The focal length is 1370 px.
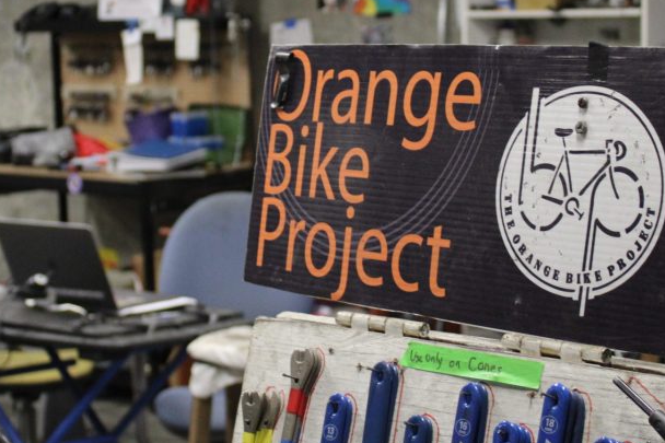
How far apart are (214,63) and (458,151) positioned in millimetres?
4814

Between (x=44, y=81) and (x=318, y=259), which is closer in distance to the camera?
(x=318, y=259)

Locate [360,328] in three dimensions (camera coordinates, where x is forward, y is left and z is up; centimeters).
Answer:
(152, -3, -12)

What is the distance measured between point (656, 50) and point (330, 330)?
18.2 inches

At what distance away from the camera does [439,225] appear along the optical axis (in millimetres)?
1511

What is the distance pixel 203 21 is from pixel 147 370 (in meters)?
1.99

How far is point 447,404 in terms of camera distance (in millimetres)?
1442

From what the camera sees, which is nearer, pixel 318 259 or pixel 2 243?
pixel 318 259

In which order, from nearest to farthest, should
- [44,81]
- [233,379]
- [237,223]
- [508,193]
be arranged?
[508,193], [233,379], [237,223], [44,81]

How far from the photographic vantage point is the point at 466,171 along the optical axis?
151 centimetres

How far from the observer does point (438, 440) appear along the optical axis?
1441mm

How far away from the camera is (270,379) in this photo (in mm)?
1547

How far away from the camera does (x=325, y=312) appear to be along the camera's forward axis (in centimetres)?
407

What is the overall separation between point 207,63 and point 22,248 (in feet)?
9.02

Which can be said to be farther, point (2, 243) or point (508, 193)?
point (2, 243)

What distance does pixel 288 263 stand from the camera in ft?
5.30

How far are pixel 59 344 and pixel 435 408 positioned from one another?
79.8 inches

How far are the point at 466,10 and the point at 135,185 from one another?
1.53m

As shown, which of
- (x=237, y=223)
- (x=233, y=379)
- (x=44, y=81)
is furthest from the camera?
(x=44, y=81)

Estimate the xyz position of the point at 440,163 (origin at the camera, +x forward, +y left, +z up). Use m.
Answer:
(1.52, -0.12, 0.06)

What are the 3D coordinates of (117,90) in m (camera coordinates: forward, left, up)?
(6.62, 1.05, 0.64)

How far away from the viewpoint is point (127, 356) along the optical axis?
3.37 metres

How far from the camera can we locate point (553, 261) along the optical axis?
1.44 metres
